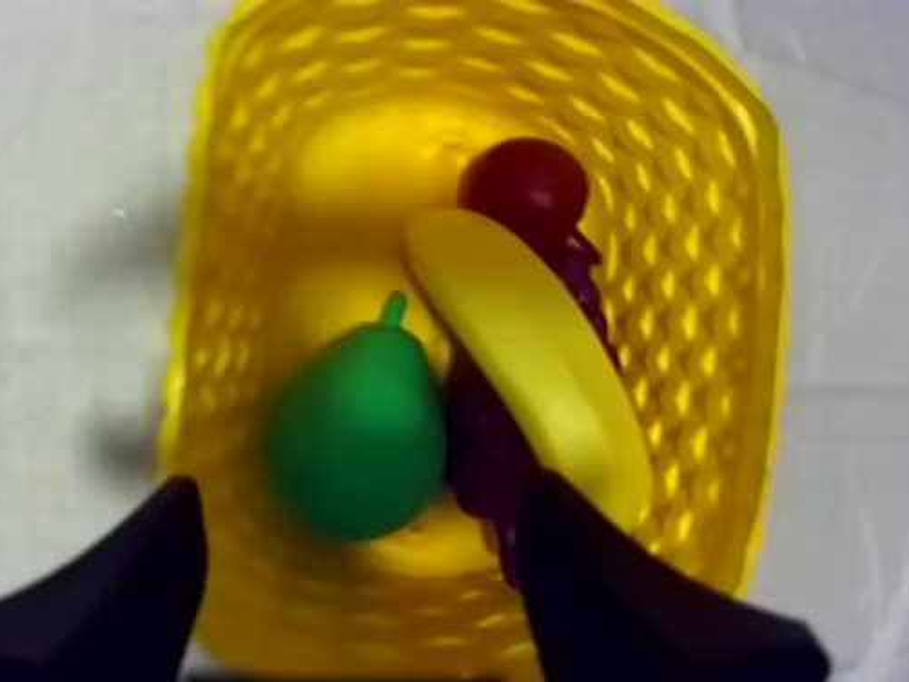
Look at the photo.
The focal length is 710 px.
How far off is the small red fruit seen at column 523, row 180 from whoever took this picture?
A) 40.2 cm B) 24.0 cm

B

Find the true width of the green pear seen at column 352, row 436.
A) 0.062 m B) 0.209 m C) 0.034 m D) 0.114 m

A

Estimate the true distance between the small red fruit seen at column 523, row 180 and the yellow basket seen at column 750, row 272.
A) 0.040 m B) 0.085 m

B

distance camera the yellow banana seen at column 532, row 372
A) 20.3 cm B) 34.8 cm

A

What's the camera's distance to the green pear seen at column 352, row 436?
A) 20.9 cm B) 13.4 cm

A

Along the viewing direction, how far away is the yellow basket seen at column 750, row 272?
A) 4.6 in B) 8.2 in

B

